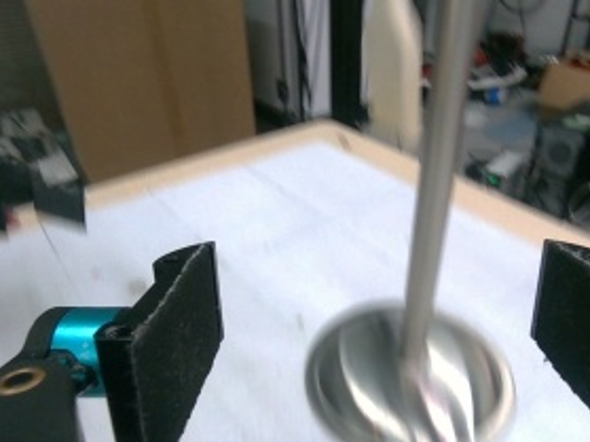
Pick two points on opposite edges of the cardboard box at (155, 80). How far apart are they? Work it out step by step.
Physical span ~ 73.2 cm
Opposite edges: (58, 91), (247, 71)
Span in pixels = sqrt((247 - 58)**2 + (91 - 71)**2) = 190 px
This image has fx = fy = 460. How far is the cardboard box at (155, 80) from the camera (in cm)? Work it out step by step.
Distance = focal length * physical span / span in pixels = 460 * 73.2 / 190 = 177.2 cm
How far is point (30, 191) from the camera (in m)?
0.298
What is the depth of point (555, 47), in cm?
308.8
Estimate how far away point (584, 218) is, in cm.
172.2
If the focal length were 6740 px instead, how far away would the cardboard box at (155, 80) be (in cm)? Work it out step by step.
Distance = focal length * physical span / span in pixels = 6740 * 73.2 / 190 = 2596.7 cm
